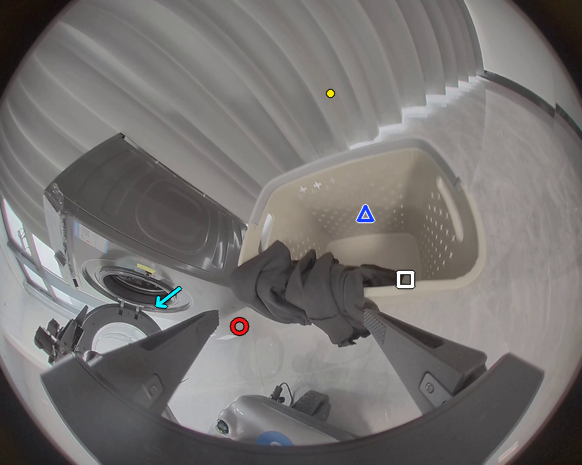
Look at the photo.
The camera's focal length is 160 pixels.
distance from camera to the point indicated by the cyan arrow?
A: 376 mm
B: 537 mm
B: 537 mm
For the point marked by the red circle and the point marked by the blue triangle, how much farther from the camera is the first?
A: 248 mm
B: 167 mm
A: 248 mm
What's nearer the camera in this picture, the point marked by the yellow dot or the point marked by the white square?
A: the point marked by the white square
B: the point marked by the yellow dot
A: the point marked by the white square
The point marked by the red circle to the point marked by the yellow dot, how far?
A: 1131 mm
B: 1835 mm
A: 1131 mm
